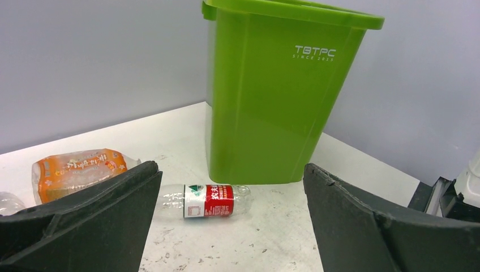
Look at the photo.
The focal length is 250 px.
**Question:** Would the crushed orange-labelled bottle at (65, 173) be on the left or right hand side of a person facing the camera head-on?
**Answer:** right

**Question:** Would cropping away the right half of this picture keep the crushed orange-labelled bottle at (65, 173) in view?
**Answer:** yes

